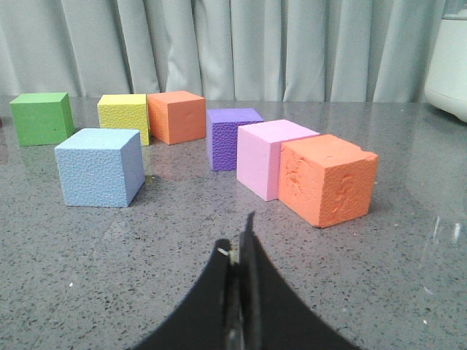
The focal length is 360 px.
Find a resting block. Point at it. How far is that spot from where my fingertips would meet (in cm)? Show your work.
Where the fingertips would meet: pixel (240, 265), depth ~ 11.7 cm
Resting block: pixel (260, 141), depth ~ 34.3 cm
Forward = object depth - fingertip depth = 34.3 - 11.7 = 22.6 cm
Right of the fingertips ~ 2.5 cm
Down from the fingertips ~ -5.6 cm
Total distance = sqrt(forward**2 + right**2 + down**2) = sqrt(22.6**2 + 2.5**2 + (-5.6)**2) = 23.4 cm
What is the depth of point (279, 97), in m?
0.768
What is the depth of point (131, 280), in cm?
24.9
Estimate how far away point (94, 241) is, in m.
0.291
